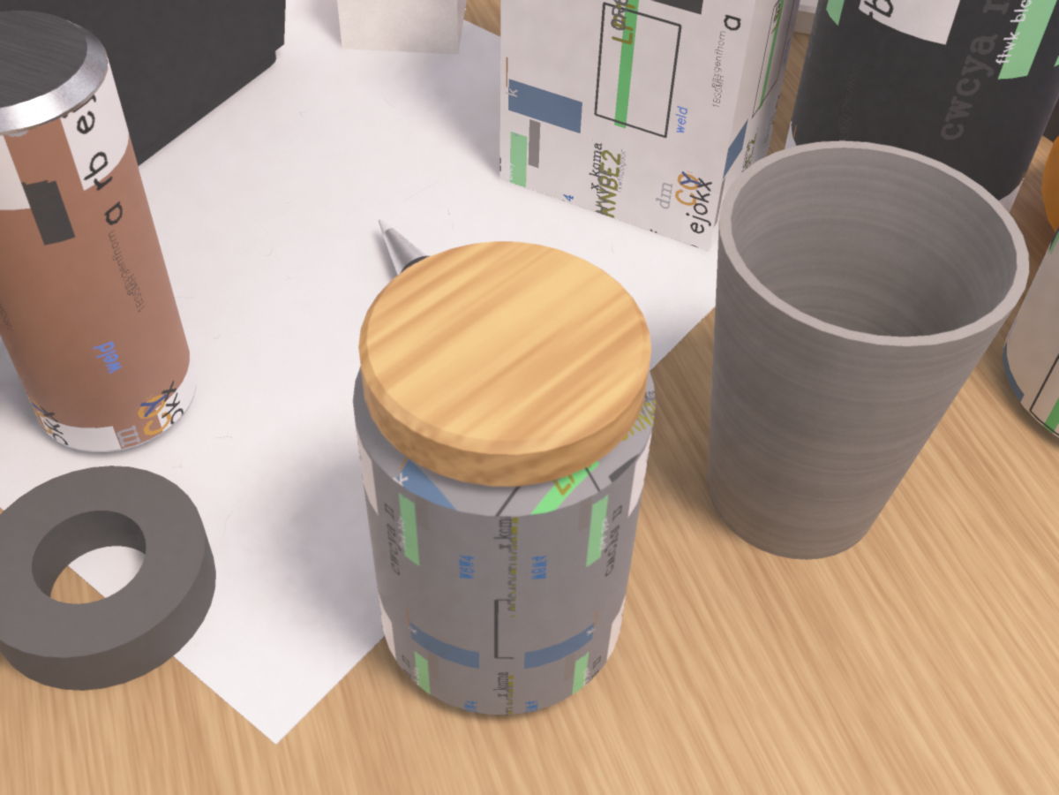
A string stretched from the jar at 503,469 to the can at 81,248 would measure 151 mm.
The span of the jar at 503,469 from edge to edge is 66 mm.
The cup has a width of 73 mm.
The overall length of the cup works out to 122 mm.
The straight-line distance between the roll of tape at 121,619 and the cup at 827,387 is 201 mm.
